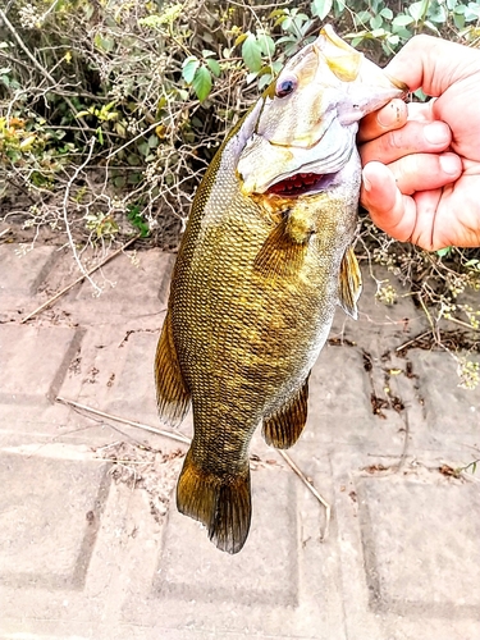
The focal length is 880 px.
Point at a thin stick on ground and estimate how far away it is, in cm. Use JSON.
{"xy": [187, 442], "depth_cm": 113.0}
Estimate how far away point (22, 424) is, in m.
1.15
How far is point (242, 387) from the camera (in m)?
0.81
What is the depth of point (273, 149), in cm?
73.8
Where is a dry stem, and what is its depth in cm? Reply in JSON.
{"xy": [78, 279], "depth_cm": 139.6}
